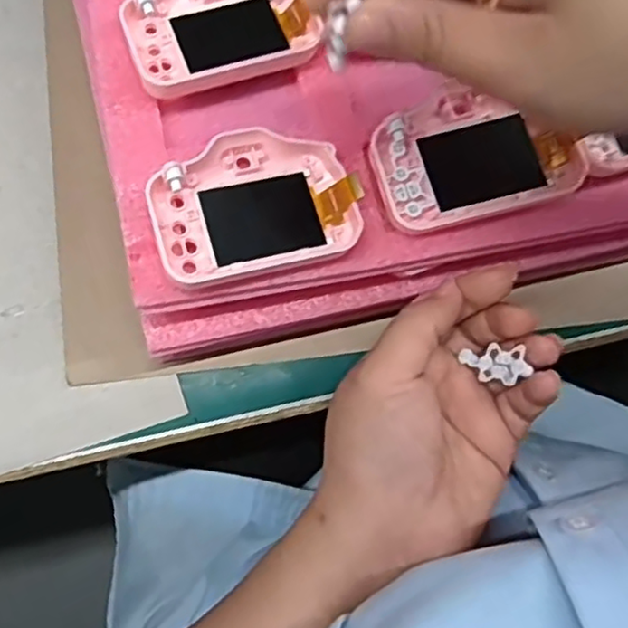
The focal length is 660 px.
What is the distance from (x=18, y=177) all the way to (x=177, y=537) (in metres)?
0.264

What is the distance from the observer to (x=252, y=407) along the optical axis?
1.098 ft

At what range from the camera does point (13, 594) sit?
120.4 cm

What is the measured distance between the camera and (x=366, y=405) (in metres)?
0.269

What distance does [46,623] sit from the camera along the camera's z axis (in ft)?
4.070

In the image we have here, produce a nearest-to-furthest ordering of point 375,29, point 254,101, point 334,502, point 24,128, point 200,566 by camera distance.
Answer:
point 375,29
point 334,502
point 254,101
point 24,128
point 200,566

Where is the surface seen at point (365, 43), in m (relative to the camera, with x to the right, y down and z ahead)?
(0.015, -0.086, 0.209)

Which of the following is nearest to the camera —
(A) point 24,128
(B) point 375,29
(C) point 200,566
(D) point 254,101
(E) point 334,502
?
(B) point 375,29

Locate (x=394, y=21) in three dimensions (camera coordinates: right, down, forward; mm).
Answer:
(24, -90, 204)

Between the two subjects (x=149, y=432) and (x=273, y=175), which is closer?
(x=273, y=175)

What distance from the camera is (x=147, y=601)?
46.7cm

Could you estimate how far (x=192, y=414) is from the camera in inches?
12.86

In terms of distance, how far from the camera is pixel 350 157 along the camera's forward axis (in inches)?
11.57

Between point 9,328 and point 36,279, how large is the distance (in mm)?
28

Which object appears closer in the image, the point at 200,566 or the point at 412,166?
the point at 412,166

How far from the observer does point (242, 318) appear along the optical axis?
300mm

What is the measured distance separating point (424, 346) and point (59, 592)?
1.239 metres

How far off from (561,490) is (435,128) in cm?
18.8

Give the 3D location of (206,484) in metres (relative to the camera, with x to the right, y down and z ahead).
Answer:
(-0.077, 0.119, 0.465)

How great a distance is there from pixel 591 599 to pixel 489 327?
12.0cm

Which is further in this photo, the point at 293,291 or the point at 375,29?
the point at 293,291

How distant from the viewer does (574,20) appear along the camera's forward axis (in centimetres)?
18.2

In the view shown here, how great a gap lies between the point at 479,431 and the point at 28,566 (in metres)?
1.190
